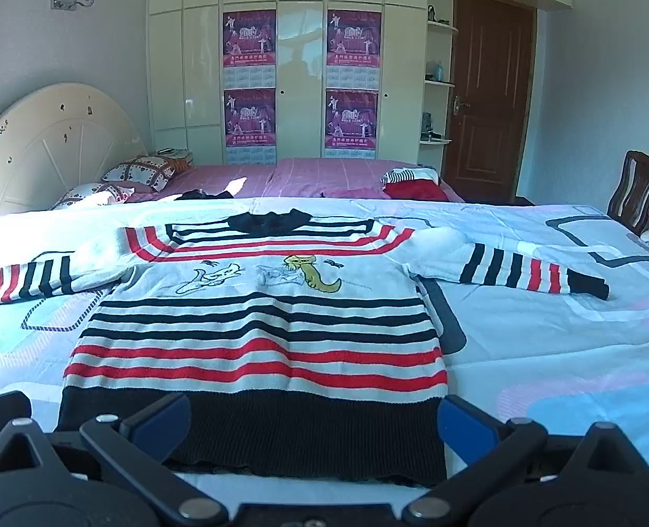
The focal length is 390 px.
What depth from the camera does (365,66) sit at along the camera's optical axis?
8.900 ft

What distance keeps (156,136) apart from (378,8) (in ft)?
6.59

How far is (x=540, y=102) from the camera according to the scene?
125.21 inches

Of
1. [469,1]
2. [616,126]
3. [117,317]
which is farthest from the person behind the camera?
[469,1]

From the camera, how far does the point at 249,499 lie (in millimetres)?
262

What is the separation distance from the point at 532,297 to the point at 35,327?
752 mm

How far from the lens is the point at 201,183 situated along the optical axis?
85.21 inches

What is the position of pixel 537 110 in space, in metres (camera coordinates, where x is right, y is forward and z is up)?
(2.069, 3.235, 1.561)

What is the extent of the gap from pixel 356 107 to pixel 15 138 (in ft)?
7.67

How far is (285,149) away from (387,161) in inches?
36.21

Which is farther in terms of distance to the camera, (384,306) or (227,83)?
(227,83)

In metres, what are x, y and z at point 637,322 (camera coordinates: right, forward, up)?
(0.501, 0.473, -0.077)

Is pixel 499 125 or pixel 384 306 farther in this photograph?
pixel 499 125

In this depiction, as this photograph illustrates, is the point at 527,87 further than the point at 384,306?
Yes

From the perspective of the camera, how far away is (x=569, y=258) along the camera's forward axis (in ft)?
2.20

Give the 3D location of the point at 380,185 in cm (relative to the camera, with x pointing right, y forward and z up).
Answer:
(27.6, 189.9, 38.7)

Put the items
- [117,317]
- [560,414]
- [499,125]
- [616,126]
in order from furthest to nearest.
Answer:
[499,125] → [616,126] → [117,317] → [560,414]

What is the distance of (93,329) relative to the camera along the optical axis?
44.0 centimetres

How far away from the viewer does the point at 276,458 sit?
0.29 metres

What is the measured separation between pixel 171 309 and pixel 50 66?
1926 mm

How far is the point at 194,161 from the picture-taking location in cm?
300.6

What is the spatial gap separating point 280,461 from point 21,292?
524mm

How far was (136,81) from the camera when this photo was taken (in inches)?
98.40
